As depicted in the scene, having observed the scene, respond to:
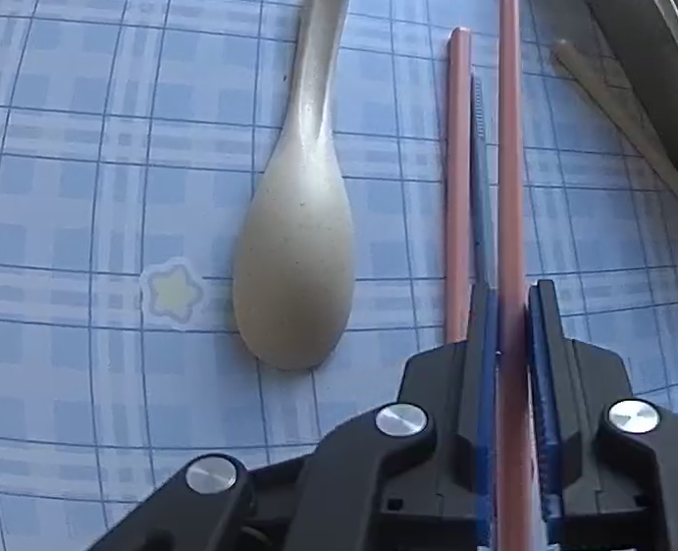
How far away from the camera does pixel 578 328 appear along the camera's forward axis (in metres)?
0.21

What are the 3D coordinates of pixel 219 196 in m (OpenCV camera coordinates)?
(-0.038, -0.023, 0.189)

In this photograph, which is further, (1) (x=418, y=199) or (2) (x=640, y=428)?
(1) (x=418, y=199)

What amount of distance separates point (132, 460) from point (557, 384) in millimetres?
129

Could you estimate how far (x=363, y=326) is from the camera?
0.630 ft

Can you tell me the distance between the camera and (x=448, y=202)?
0.21m

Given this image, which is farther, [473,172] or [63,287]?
[473,172]

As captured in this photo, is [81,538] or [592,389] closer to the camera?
[592,389]

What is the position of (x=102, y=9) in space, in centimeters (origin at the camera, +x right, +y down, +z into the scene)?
(-9.0, -8.7, 19.0)

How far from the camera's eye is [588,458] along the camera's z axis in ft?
0.25

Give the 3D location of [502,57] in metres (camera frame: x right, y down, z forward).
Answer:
(0.044, -0.060, 0.155)

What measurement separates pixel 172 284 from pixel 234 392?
0.119 feet

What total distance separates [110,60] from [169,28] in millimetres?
24

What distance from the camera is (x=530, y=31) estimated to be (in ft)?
0.78

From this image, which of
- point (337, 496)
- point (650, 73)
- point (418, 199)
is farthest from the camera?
point (650, 73)

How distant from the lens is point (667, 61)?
0.22 metres

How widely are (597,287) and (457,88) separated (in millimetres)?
93

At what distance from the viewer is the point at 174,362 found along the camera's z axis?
175 mm

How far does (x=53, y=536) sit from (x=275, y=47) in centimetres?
17.8

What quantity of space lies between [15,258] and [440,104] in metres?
0.16

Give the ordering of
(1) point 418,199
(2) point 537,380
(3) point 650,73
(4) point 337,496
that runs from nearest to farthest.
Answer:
(4) point 337,496 < (2) point 537,380 < (1) point 418,199 < (3) point 650,73

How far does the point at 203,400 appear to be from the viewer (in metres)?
0.17

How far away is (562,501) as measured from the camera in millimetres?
72
